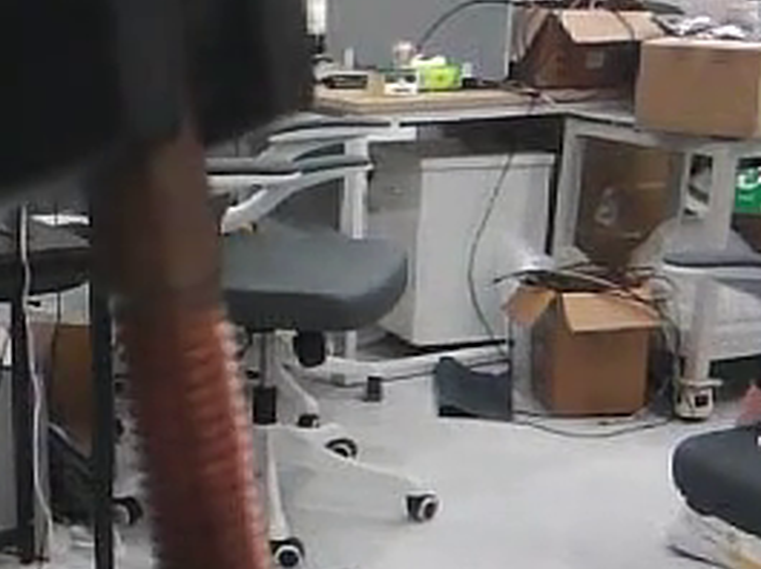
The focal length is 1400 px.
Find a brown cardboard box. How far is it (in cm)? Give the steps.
Position in the image: (702, 84)
Opposite edges: (710, 133), (717, 41)
Size in pixels = √((717 - 710)² + (133 - 41)²) = 92 px
Physical size ≈ 19.9 cm
Distance from the camera = focal length × physical size / size in pixels = 1400 × 19.9 / 92 = 302.8 cm
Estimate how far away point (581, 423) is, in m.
3.38
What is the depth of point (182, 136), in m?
0.10
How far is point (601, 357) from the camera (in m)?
3.29
